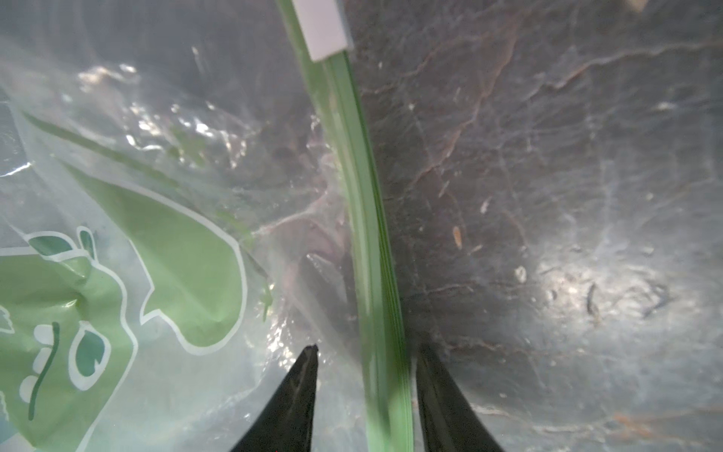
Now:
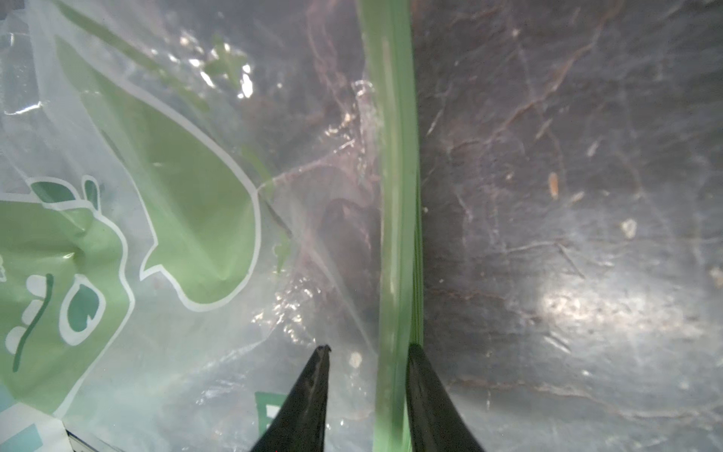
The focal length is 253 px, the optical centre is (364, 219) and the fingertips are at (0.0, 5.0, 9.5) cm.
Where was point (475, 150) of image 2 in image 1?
[391, 206]
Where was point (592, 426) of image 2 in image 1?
[512, 439]
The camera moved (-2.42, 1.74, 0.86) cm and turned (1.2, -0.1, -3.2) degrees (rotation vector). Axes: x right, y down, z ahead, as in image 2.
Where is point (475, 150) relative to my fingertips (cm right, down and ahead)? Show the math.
In image 1: (391, 206)
Lens distortion: small
With the camera's turn undone = (391, 206) rotated by (-1.2, 0.1, 3.2) degrees = (392, 213)
Shift in x = 392 - 475 = -83 px
Pixels from centre = 392 - 364 = 28 px
Depth = (focal length · move right - pixels from centre · move ahead) / shift = (253 · (-2.42) - 28 · 0.86) / (-83) = (-612.26 - 24.08) / (-83) = -636.34 / (-83) = 7.7 cm
Right of the camera ≈ 3.3 cm
Down from the camera ≈ -1.9 cm
Offset = (right, down, depth) - fingertips = (3.3, -1.9, 7.7) - (0.0, 5.0, 9.5) = (3.3, -6.9, -1.8) cm
Between the fingers? no
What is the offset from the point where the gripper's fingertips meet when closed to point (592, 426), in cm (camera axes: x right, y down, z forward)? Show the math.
In image 1: (512, 439)
Lens distortion: small
With the camera's turn undone = (512, 439) rotated by (-1.2, 0.1, 3.2) degrees = (503, 457)
Shift in x = 503 - 592 = -89 px
Pixels from centre = 503 - 364 = 139 px
Depth = (focal length · move right - pixels from centre · move ahead) / shift = (253 · (-2.42) - 139 · 0.86) / (-89) = (-612.26 - 119.54) / (-89) = -731.8 / (-89) = 8.2 cm
Right of the camera ≈ 7.4 cm
Down from the camera ≈ 6.3 cm
Offset = (right, down, depth) - fingertips = (7.4, 6.3, 8.2) - (0.0, 5.0, 9.5) = (7.4, 1.3, -1.3) cm
Between the fingers? no
